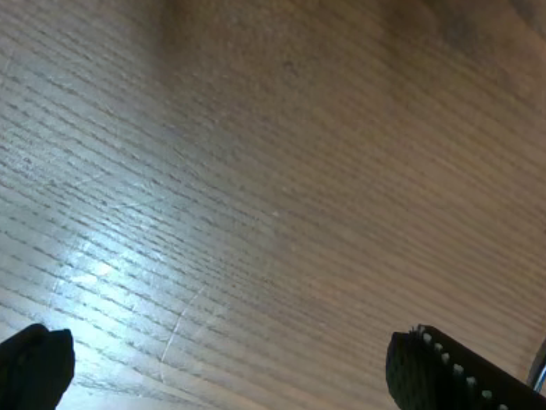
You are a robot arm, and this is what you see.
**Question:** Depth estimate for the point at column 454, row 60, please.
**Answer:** Close to 16.4 centimetres.

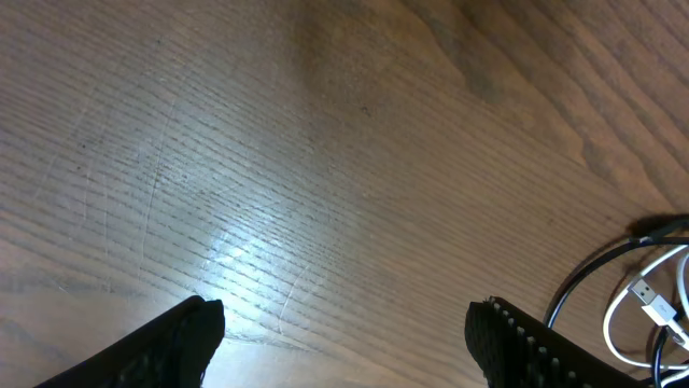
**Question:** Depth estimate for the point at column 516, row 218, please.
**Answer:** Close to 20.6 centimetres.

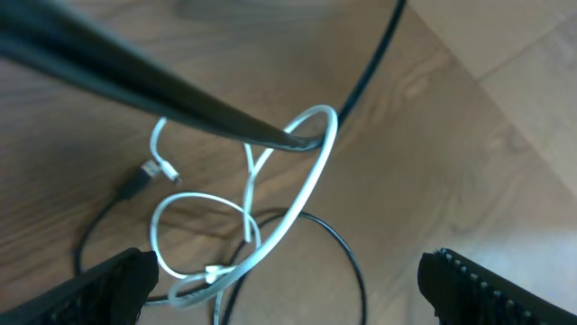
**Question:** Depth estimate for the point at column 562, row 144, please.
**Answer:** Close to 63.4 centimetres.

